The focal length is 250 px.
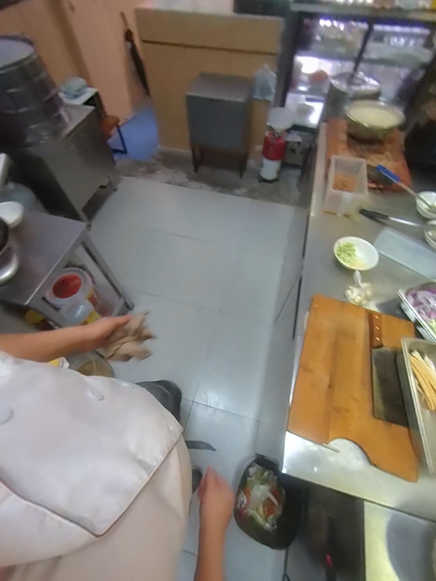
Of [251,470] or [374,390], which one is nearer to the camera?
[374,390]

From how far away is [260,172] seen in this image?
261.8 cm

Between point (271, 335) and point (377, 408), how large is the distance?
0.858 m

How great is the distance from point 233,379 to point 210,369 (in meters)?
0.161

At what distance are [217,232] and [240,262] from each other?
0.356m

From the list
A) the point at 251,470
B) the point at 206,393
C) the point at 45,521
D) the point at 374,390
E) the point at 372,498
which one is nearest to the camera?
the point at 45,521

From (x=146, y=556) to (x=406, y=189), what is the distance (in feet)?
4.859

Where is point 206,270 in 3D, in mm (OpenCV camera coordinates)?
(-113, -198, 2501)

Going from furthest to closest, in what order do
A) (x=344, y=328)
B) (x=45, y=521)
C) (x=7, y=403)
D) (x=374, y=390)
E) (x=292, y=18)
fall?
(x=292, y=18), (x=344, y=328), (x=374, y=390), (x=7, y=403), (x=45, y=521)

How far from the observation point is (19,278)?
100.5 centimetres

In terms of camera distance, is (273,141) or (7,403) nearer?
(7,403)

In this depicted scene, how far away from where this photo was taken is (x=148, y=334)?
75.3 centimetres

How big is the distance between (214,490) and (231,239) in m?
2.099

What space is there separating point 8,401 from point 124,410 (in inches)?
5.49

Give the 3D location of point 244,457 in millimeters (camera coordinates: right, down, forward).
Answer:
(143, 901, 1330)

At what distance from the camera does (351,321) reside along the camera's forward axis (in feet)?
2.574

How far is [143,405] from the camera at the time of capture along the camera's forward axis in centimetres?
37.0

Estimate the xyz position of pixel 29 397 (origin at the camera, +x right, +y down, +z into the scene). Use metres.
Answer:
(-0.173, 0.098, 0.226)

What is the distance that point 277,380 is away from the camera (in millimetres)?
1438

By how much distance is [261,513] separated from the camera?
112.8 cm

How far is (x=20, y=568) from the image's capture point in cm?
14.1

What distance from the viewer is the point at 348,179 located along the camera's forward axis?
3.928 ft
